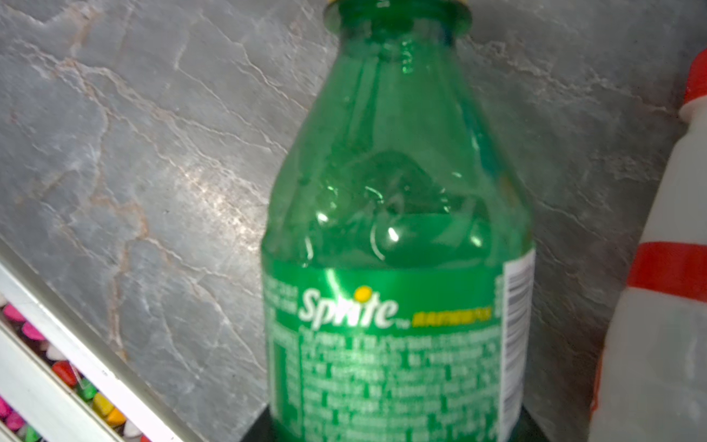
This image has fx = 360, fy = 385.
[INFO] measured depth of the spot at pixel 160,105: 0.144 metres.
[INFO] camera range to the spot at pixel 291,92: 0.137 metres.
[INFO] the spot at pixel 308,17 depth estimate: 0.133 metres.
[INFO] d(the spot at pixel 536,383, the spot at pixel 291,92): 0.138 metres.
[INFO] depth reading for the spot at pixel 147,344: 0.153 metres.
[INFO] the spot at pixel 536,383 camera range: 0.134 metres.
[INFO] camera depth of the spot at pixel 108,70: 0.145 metres.
